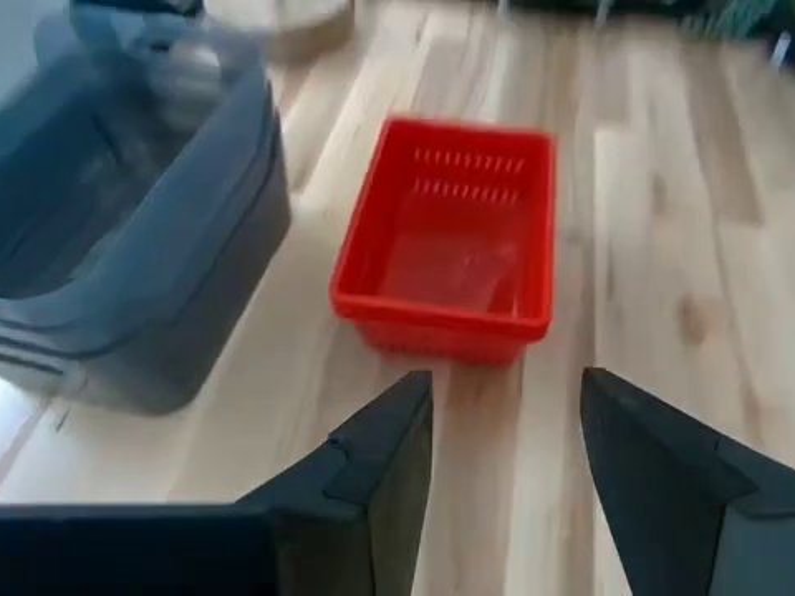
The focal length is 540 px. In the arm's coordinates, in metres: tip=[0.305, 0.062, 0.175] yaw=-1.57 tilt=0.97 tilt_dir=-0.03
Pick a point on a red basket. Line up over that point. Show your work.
Red basket: at (444, 267)
Spot straight below the gripper: (474, 567)
Gap right in the image ≈ -0.018 m
Gap up in the image ≈ 0.184 m
Image right, in the arm's axes = (cos(yaw), sin(yaw)) = (cos(-1.57), sin(-1.57)) = (0.001, -1.000)
Image up, in the arm's axes = (-sin(yaw), cos(yaw)) = (1.000, 0.001)
Move = gap right * image right + gap up * image up = -0.018 * (0.001, -1.000) + 0.184 * (1.000, 0.001) = (0.184, 0.018) m
Target = tip + move = (0.305, 0.062) + (0.184, 0.018) = (0.489, 0.080) m
Length of the move = sqrt(0.184^2 + 0.018^2) = 0.185 m
Lined up before moving (within 0.02 m)? 0.185 >= 0.02, so no
